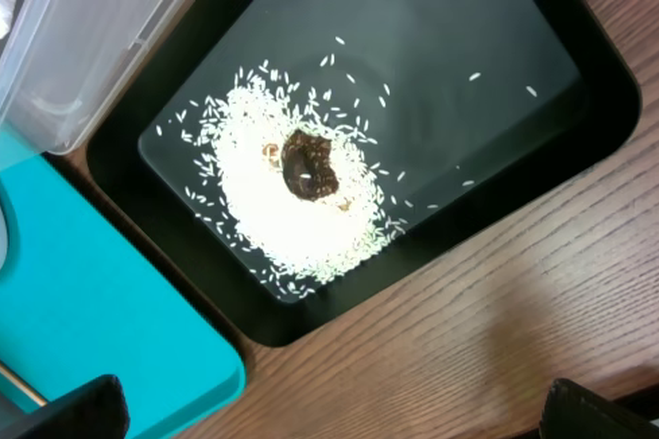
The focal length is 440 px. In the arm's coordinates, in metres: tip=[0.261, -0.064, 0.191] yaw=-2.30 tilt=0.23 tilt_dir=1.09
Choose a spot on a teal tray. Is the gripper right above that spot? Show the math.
Teal tray: pixel (80, 317)
Going straight down, the gripper lands at: (406, 150)
Offset right in the image ≈ -0.292 m
Offset up in the image ≈ -0.180 m
Image right, in the arm's axes = (cos(yaw), sin(yaw)) = (cos(-2.30), sin(-2.30)) = (-0.666, -0.746)
Image up, in the arm's axes = (-sin(yaw), cos(yaw)) = (0.746, -0.666)
Move = offset right × image right + offset up × image up = -0.292 × (-0.666, -0.746) + (-0.180) × (0.746, -0.666) = (0.060, 0.338) m
New position = tip + move = (0.261, -0.064) + (0.060, 0.338) = (0.321, 0.274) m
Length of the move = √(0.060² + 0.338²) = 0.343 m
Lined up (within 0.02 m)? 0.343 ≥ 0.02, so no
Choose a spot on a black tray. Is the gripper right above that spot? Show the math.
Black tray: pixel (519, 154)
Going straight down, the gripper lands at: (406, 150)
Offset right in the image ≈ 0.064 m
Offset up in the image ≈ 0.002 m
Image right, in the arm's axes = (cos(yaw), sin(yaw)) = (cos(-2.30), sin(-2.30)) = (-0.666, -0.746)
Image up, in the arm's axes = (-sin(yaw), cos(yaw)) = (0.746, -0.666)
Move = offset right × image right + offset up × image up = 0.064 × (-0.666, -0.746) + 0.002 × (0.746, -0.666) = (-0.041, -0.049) m
New position = tip + move = (0.261, -0.064) + (-0.041, -0.049) = (0.220, -0.113) m
Length of the move = √((-0.041)² + (-0.049)²) = 0.064 m
Lined up (within 0.02 m)? 0.064 ≥ 0.02, so no
